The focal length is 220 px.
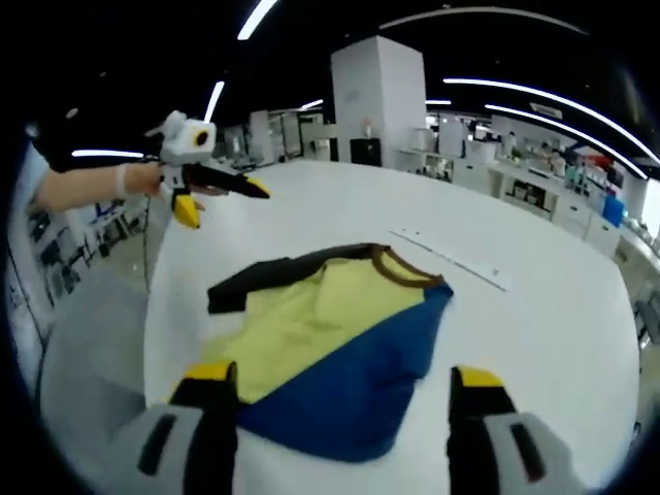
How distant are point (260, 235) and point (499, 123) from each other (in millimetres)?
6931

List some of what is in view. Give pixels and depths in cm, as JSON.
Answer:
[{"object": "garment", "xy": [326, 347], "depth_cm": 25.4}]

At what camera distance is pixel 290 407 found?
169 millimetres

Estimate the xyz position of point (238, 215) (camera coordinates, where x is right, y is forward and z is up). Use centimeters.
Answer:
(-36.9, 71.0, 18.2)

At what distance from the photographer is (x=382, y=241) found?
46.9 centimetres

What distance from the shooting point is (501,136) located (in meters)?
3.88

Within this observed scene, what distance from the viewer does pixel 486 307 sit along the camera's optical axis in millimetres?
282

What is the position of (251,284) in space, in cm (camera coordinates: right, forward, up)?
(-14.8, 33.6, -3.2)

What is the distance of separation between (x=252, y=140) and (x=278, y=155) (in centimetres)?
96.1

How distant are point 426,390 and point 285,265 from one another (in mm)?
287

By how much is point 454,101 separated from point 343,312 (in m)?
7.15

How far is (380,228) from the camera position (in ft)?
1.72

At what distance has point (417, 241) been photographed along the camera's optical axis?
0.46 metres

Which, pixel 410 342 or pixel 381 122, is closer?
pixel 410 342

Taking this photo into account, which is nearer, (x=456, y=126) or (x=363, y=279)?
(x=363, y=279)

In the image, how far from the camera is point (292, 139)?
572.2 centimetres

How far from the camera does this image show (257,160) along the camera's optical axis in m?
5.46

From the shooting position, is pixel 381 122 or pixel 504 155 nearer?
pixel 381 122
